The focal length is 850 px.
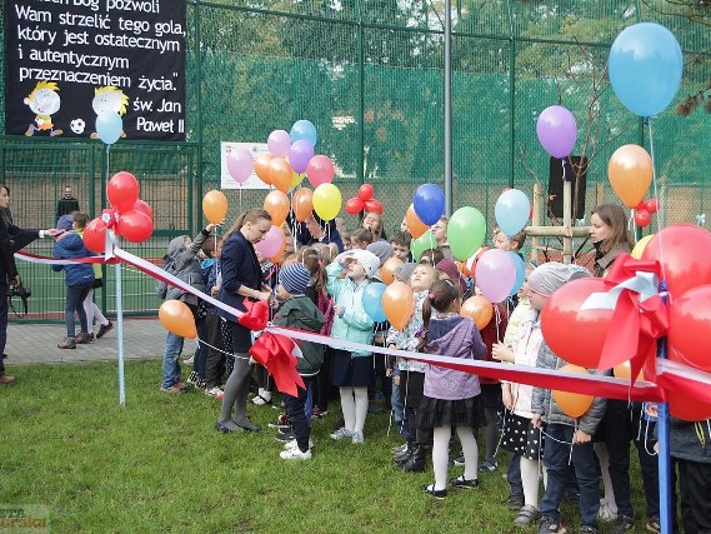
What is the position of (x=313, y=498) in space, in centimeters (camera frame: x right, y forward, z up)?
(-27, 537, -146)

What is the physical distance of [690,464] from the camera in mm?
4248

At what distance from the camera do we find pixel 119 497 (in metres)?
5.30

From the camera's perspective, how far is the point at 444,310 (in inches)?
214

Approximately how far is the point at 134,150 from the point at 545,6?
281 inches

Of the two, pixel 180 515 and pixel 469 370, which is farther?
pixel 180 515

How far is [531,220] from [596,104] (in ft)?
16.2

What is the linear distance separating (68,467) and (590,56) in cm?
1066

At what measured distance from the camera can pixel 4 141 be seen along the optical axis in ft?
37.3

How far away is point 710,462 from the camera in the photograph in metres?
4.15

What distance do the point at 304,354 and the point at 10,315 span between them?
769cm

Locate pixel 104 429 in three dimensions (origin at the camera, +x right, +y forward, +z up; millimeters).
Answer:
(-2028, 6880, -1311)

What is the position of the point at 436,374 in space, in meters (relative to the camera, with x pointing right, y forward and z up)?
(0.52, 5.48, -0.69)

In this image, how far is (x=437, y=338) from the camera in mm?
5449

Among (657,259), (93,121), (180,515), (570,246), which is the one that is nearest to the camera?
(657,259)

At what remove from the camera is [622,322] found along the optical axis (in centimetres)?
272

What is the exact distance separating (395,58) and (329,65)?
110 centimetres

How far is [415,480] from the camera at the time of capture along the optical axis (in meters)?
5.75

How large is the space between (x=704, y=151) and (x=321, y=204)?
10.0 metres

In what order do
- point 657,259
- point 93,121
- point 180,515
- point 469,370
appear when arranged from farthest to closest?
point 93,121
point 180,515
point 469,370
point 657,259

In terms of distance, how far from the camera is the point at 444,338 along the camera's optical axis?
5.40 m

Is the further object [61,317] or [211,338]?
[61,317]

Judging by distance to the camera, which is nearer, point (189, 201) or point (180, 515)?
point (180, 515)
